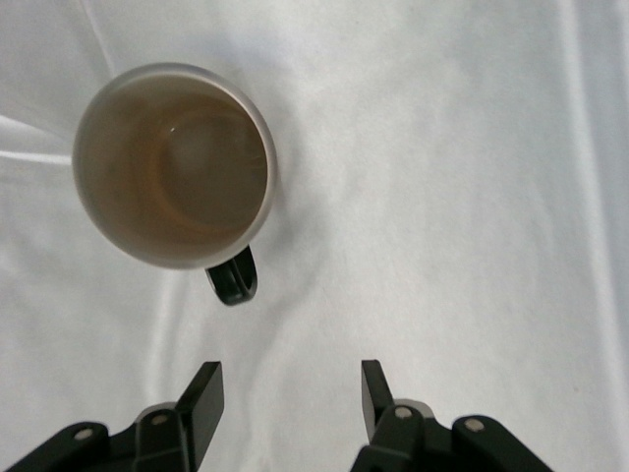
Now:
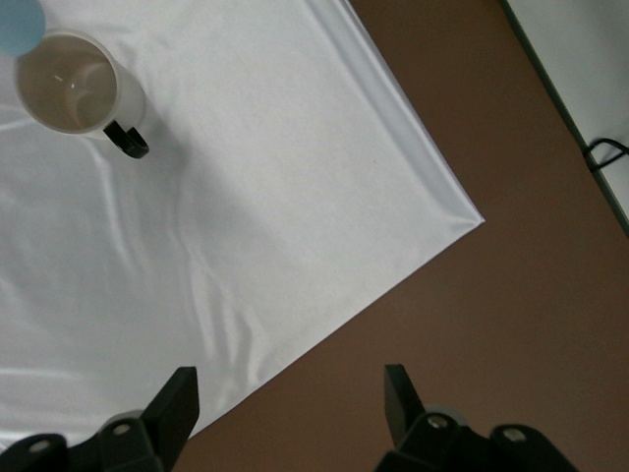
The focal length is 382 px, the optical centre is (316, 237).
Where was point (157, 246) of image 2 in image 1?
hidden
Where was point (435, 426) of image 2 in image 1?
on the gripper
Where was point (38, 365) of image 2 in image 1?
out of view
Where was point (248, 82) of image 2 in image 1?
[444, 214]
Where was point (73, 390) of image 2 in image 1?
out of view
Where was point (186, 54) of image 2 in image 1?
[367, 140]
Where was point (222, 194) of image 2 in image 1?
[336, 364]
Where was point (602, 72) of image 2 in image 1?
out of view
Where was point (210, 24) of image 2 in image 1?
[424, 106]
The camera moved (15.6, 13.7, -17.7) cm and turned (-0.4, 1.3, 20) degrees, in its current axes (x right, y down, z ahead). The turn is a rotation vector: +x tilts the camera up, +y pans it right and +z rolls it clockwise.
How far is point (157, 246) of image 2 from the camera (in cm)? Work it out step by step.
In image 1: hidden, so can't triangulate
Depth by eye ≈ 46.4 cm
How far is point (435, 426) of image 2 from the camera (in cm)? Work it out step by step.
In image 1: it moves with the camera, so can't triangulate
Depth by eye ≈ 10.6 cm
